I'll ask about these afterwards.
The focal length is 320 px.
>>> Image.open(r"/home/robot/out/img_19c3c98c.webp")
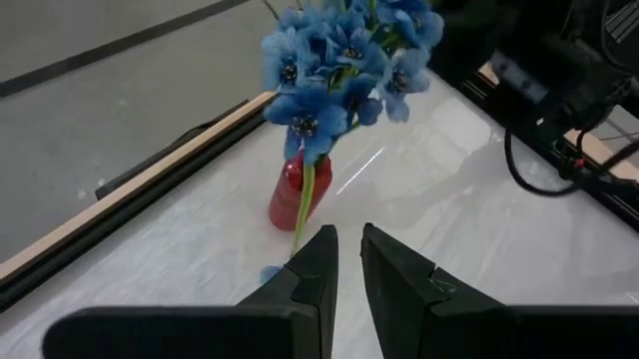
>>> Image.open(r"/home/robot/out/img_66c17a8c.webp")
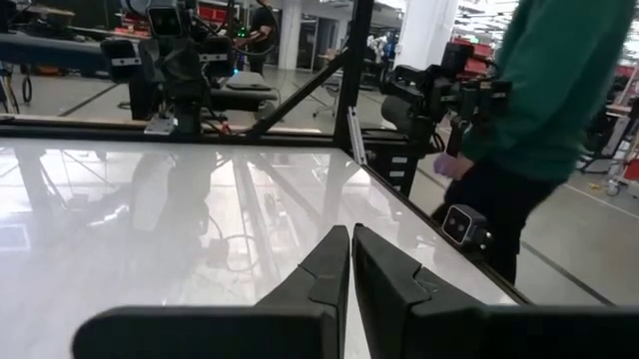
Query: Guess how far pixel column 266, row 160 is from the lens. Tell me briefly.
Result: Maybe 26.0 inches.
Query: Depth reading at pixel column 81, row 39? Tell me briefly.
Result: About 37.2 inches.
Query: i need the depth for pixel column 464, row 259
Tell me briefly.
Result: 16.7 inches, roughly.
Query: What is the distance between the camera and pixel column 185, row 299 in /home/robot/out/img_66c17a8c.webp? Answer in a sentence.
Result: Pixel column 185, row 299 in /home/robot/out/img_66c17a8c.webp sits about 11.7 inches away.
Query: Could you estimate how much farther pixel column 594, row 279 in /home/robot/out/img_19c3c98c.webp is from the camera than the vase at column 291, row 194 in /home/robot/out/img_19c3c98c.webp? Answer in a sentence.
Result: It's 6.6 inches farther away.
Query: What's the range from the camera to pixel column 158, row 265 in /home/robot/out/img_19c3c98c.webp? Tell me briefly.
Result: 13.9 inches from the camera.
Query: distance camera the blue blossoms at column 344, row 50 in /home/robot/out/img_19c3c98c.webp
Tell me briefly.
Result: 6.9 inches, roughly.
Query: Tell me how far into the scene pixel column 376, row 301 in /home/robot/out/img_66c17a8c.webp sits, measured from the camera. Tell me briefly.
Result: Roughly 3.0 inches.
